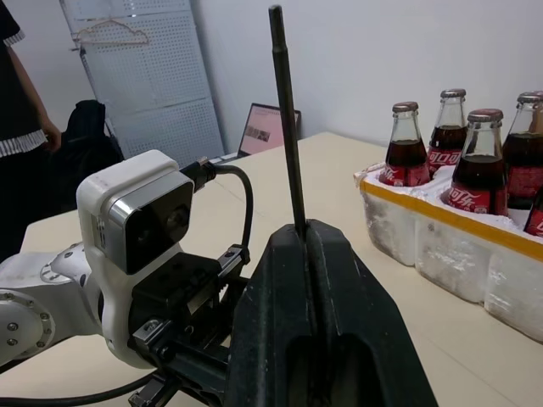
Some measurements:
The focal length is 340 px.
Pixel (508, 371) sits 0.27 metres from the camera.
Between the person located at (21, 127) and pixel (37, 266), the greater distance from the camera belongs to the person located at (21, 127).
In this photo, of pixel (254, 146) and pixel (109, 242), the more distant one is pixel (254, 146).
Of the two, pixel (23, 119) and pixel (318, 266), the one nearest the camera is pixel (318, 266).
